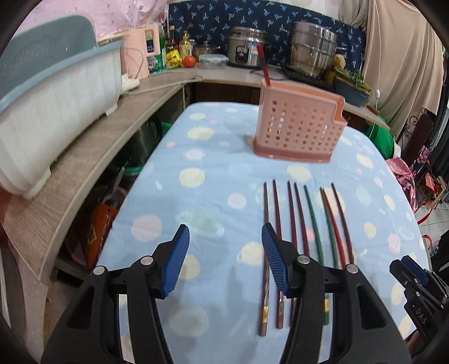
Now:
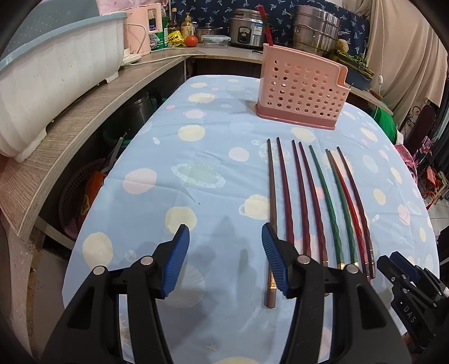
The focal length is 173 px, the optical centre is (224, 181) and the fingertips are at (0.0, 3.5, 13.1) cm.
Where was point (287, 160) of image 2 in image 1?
[281, 204]
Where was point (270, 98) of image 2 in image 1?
[268, 138]
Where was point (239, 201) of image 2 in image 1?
[237, 249]
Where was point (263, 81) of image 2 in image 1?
[261, 122]
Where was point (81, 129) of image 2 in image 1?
[86, 176]
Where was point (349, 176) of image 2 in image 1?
[341, 214]
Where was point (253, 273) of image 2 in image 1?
[248, 309]
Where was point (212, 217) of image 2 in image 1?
[213, 264]
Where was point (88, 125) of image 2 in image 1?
[93, 172]
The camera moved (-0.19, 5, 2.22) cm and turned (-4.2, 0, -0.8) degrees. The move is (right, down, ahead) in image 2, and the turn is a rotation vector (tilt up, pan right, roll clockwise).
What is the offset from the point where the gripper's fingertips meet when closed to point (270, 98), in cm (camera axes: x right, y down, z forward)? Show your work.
In image 1: (268, 138)
Lens distortion: too large to triangulate
Depth: about 28.6 cm
Right of the camera: about 8.6 cm
Down from the camera: about -15.4 cm
From the fingertips = (right, down, depth) - fingertips = (8.6, -15.4, 28.6) - (0.0, 3.5, 13.1) = (8.6, -18.9, 15.5) cm
Between the fingers? no
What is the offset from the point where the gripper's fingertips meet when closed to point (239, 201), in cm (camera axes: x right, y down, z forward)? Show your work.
In image 1: (237, 249)
Lens distortion: too large to triangulate
Depth: about 19.7 cm
Right of the camera = (x - centre x) * depth / focal length = (239 - 224) * 19.7 / 173 = 1.7 cm
Down from the camera = (y - centre y) * depth / focal length = (201 - 181) * 19.7 / 173 = 2.3 cm
From the fingertips = (right, down, depth) - fingertips = (1.7, 2.3, 19.7) - (0.0, 3.5, 13.1) = (1.7, -1.2, 6.6) cm
Between the fingers? no
